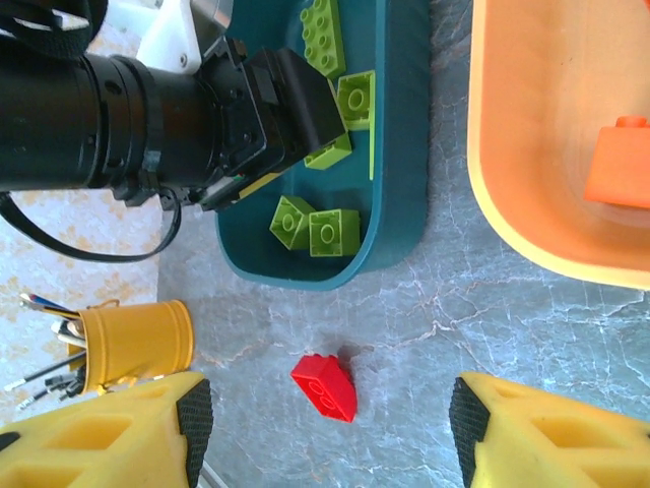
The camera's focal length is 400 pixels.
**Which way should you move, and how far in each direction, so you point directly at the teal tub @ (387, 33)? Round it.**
3 cm to the right, then 8 cm up

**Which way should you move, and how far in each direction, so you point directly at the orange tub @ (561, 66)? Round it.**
11 cm to the right, then 6 cm up

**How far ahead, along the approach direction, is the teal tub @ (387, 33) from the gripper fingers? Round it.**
15 cm

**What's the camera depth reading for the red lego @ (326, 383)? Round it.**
27 cm

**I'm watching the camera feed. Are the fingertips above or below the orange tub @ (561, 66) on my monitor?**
below

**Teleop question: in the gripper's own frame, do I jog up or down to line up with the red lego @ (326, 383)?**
down

